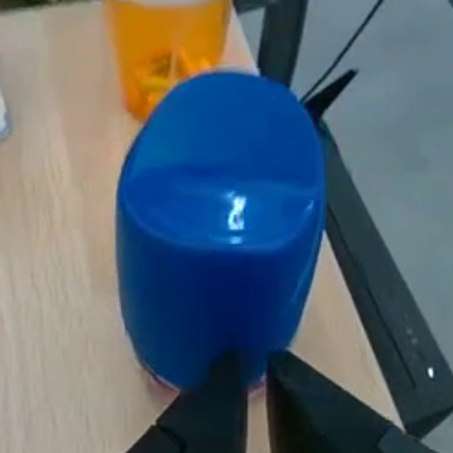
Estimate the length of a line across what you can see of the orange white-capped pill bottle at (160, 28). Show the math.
True size ≈ 3.8 cm
Opposite edges: (109, 28), (226, 28)
Size in pixels = 226 - 109 = 117 px
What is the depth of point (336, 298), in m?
0.203
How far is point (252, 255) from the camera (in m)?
0.099
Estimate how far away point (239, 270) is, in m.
0.101
